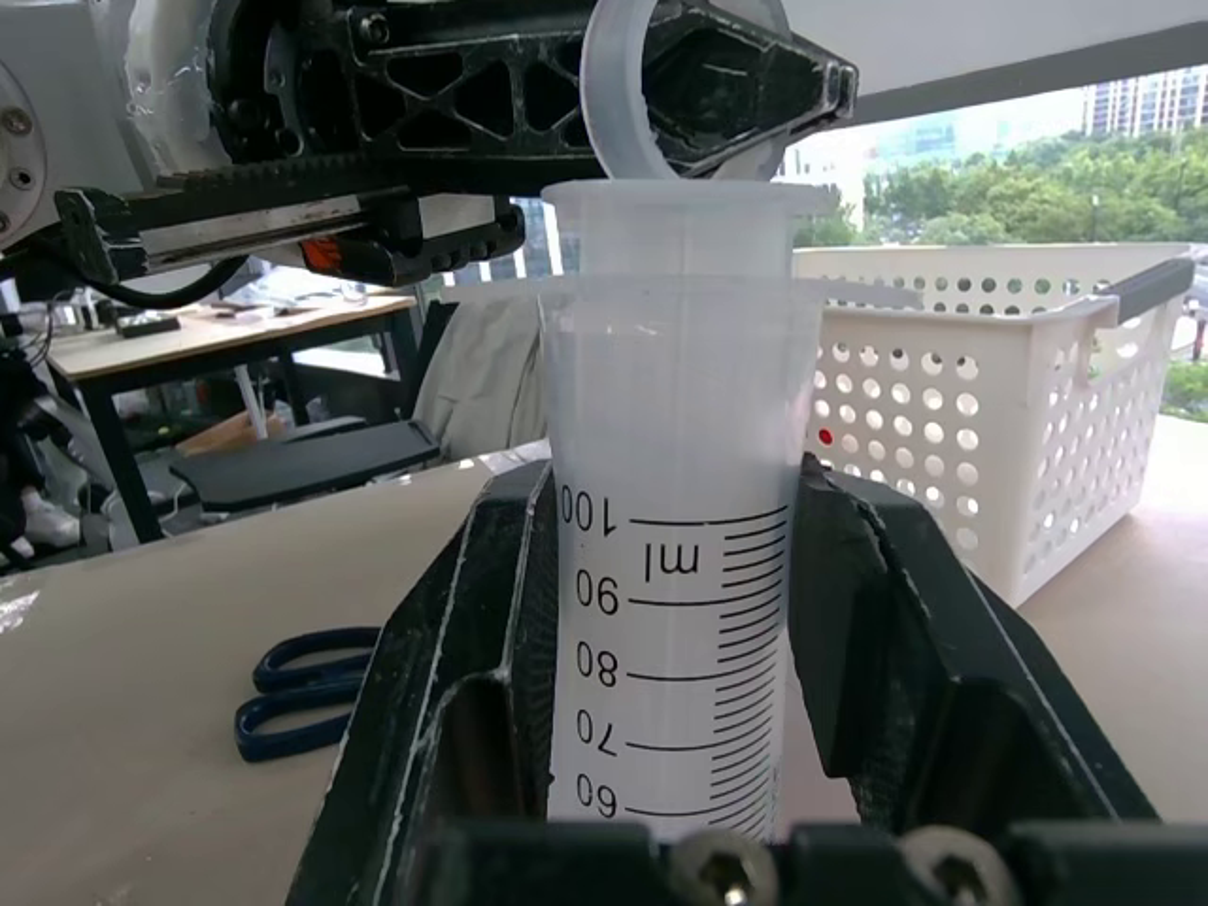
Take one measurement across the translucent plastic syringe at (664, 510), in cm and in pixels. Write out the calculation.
Actual size ≈ 2.8 cm
Edges: (559, 510), (791, 510)
Size in pixels = 791 − 559 = 232 px
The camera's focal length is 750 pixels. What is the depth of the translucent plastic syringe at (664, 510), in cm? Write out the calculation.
Depth = focal length × actual size ÷ size in pixels = 750 × 2.8 ÷ 232 = 9.1 cm
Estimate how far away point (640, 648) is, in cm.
9.2
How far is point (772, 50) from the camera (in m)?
0.086
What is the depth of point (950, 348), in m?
0.274
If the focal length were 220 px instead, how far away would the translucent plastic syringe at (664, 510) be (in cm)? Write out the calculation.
Depth = focal length × actual size ÷ size in pixels = 220 × 2.8 ÷ 232 = 2.7 cm
